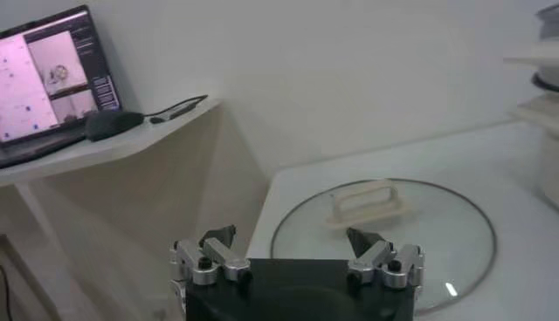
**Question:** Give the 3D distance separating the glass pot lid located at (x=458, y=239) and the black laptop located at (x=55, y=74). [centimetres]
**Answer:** 83.2

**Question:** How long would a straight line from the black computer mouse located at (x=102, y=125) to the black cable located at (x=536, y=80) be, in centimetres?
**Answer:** 58.4

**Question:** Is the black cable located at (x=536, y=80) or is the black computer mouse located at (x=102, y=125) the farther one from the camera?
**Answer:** black computer mouse

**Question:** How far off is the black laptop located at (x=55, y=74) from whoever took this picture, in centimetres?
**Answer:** 64.2

